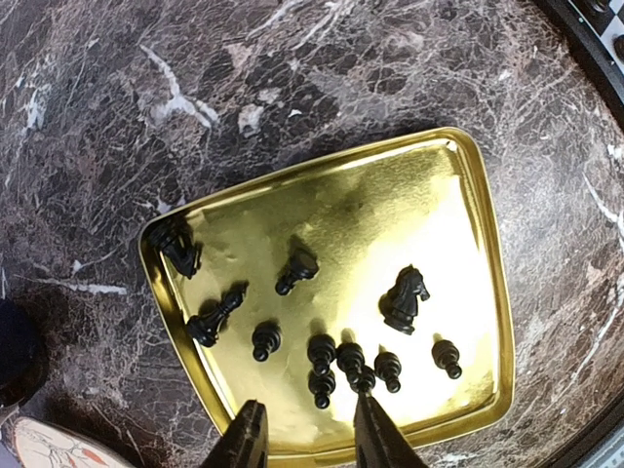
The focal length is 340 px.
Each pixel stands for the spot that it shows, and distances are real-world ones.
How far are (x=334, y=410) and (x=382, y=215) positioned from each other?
0.117 meters

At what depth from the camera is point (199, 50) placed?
153mm

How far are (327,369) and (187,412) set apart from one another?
0.353ft

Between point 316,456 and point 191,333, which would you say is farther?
point 316,456

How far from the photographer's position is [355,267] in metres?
0.166

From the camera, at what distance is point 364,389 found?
16.7cm

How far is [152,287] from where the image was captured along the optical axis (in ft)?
0.525

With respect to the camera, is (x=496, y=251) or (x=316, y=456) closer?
(x=496, y=251)

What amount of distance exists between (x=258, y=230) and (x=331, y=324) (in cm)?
6.2

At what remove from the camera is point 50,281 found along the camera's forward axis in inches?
7.32

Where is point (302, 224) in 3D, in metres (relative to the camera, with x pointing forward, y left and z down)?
(0.164, 0.000, -0.005)

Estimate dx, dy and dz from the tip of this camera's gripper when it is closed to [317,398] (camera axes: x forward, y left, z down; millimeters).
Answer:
(65, -5, 30)

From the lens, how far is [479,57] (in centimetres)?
14.2

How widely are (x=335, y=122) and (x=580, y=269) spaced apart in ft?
0.560

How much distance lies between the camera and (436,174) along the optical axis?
15.3 centimetres

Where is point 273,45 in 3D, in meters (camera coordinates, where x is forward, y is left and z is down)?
(0.150, 0.015, -0.096)

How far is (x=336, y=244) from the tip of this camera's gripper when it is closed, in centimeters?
8.8

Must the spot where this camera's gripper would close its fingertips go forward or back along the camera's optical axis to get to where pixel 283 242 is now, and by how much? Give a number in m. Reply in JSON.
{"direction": "forward", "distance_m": 0.074}

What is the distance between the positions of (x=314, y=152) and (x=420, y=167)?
5.2 cm

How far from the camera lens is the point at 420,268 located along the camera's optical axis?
6.39 inches

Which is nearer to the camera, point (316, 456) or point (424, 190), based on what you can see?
point (424, 190)

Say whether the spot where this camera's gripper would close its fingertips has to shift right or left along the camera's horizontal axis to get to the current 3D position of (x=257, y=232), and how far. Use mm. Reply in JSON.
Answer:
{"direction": "left", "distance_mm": 25}

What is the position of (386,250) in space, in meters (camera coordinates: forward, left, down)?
(0.162, -0.041, 0.007)

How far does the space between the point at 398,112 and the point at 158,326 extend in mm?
178

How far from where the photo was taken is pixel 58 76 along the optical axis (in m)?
0.161
